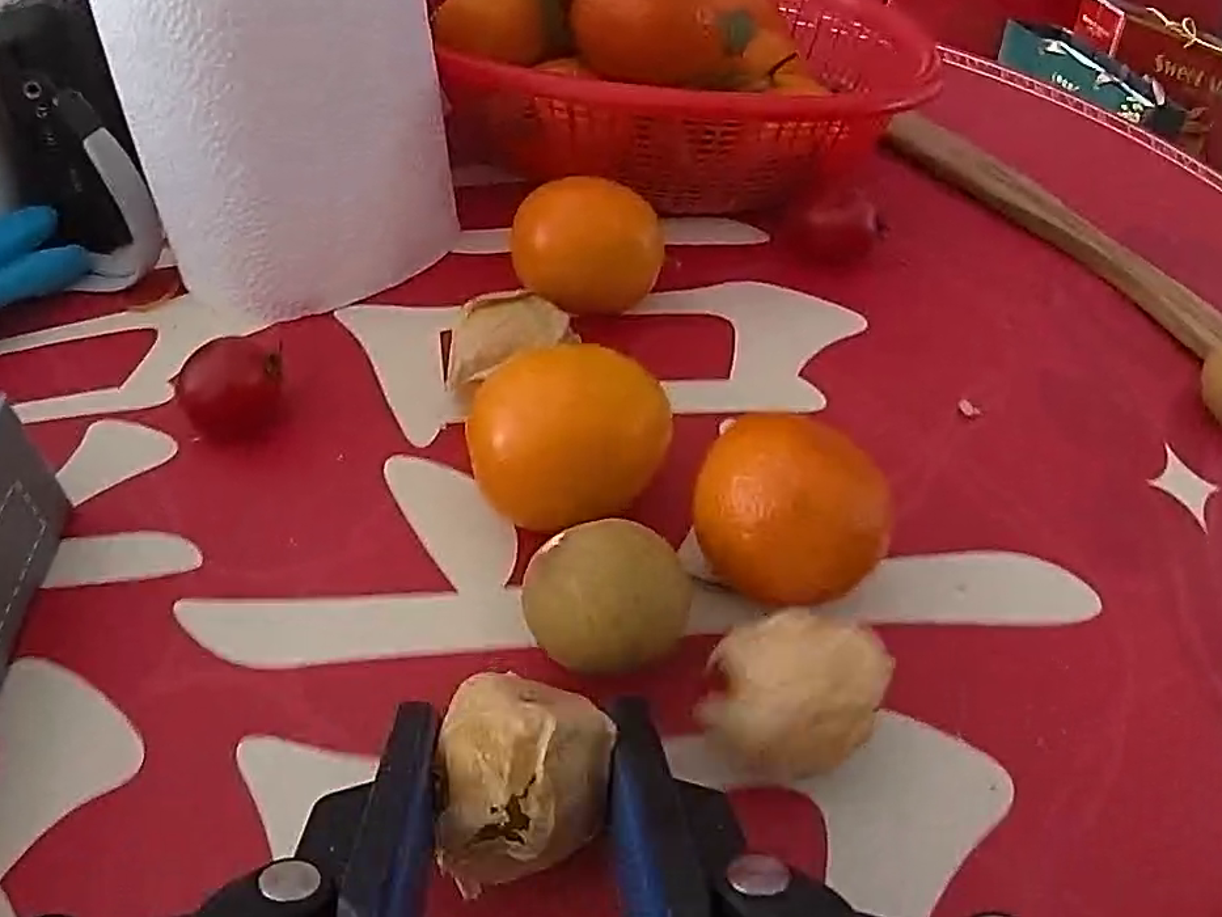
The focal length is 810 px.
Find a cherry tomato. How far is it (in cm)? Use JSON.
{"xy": [229, 387], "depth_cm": 16.2}
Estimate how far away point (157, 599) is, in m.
0.149
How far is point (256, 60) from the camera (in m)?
0.142
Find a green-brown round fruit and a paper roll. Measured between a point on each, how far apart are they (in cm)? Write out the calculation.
Green-brown round fruit: at (604, 596), depth ~ 12.1 cm
Paper roll: at (274, 101), depth ~ 15.1 cm
Offset in the image plane ~ 12.2 cm
Depth offset = 15.1 - 12.1 = 3.0 cm
Total distance = sqrt(offset in the image plane**2 + depth offset**2) = sqrt(12.2**2 + 3.0**2) = 12.6 cm
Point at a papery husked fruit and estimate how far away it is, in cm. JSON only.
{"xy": [518, 794], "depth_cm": 10.2}
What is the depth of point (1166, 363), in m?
0.183
